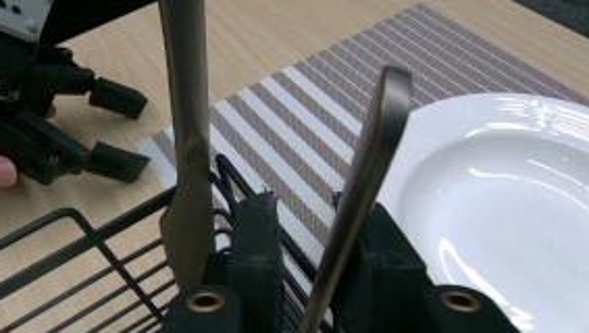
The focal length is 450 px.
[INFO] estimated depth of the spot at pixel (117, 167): 11.7 inches.
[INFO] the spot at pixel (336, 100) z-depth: 14.6 inches.
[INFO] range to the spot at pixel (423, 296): 2.9 inches.
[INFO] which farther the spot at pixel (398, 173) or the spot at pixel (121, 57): The spot at pixel (121, 57).
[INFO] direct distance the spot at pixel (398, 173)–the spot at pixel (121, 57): 11.1 inches.
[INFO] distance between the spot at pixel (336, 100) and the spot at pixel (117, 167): 6.9 inches.
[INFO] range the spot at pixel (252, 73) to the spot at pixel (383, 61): 4.4 inches.
